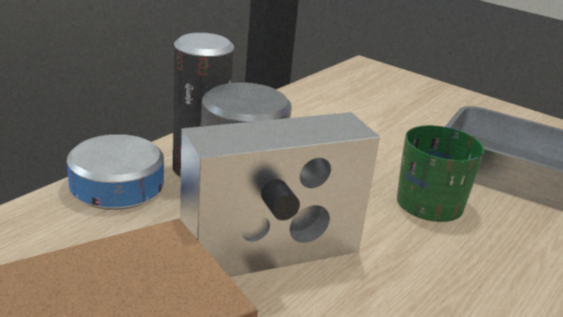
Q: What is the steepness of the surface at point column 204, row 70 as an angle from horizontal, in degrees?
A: 90 degrees
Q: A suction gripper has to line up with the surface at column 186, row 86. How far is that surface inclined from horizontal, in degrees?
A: 90 degrees
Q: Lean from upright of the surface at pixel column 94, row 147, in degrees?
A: 90 degrees
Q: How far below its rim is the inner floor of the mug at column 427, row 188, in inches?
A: 2.5 inches
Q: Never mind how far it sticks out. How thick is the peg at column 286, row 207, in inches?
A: 0.8 inches
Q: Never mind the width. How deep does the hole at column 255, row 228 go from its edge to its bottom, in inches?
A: 0.2 inches
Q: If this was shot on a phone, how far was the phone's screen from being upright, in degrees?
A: 28 degrees
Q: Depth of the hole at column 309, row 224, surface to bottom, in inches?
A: 0.7 inches
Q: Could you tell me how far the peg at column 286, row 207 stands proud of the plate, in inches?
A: 0.9 inches
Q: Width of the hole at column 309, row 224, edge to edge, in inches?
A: 1.4 inches
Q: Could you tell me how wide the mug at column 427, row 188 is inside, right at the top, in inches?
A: 2.7 inches
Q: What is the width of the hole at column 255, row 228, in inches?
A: 0.9 inches
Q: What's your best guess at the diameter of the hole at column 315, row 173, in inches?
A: 1.0 inches
